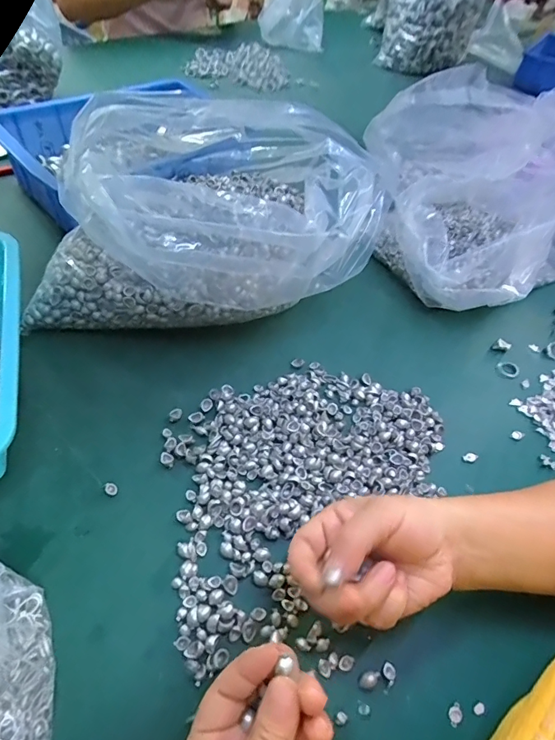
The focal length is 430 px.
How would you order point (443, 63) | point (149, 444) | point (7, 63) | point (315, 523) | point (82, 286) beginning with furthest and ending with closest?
point (443, 63) > point (7, 63) > point (82, 286) > point (149, 444) > point (315, 523)

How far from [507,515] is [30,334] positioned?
448mm

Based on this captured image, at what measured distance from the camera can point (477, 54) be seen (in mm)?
1024

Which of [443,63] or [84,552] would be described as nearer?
[84,552]

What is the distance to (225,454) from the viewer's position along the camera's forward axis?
1.213 feet

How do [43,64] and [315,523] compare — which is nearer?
[315,523]

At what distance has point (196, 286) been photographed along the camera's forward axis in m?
0.41

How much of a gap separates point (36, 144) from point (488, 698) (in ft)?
2.46

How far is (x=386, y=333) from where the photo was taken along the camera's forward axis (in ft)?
1.62

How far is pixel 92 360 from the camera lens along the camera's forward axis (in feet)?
1.39

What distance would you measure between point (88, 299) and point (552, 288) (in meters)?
0.56

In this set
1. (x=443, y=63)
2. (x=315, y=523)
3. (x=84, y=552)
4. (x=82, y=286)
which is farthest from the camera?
(x=443, y=63)

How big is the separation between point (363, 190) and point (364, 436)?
0.23 m

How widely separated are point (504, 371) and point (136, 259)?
0.40 m

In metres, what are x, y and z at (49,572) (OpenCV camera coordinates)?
(-0.161, 0.143, 0.303)

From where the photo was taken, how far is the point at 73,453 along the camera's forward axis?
359 mm

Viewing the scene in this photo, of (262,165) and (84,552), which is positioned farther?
(262,165)

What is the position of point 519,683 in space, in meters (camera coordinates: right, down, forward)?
(0.162, 0.210, 0.288)

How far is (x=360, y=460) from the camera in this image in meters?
0.38

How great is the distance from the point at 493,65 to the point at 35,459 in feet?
3.92

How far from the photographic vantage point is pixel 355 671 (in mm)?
286

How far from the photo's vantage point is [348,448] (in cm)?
38.5

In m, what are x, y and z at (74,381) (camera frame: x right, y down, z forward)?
(-0.190, 0.011, 0.402)
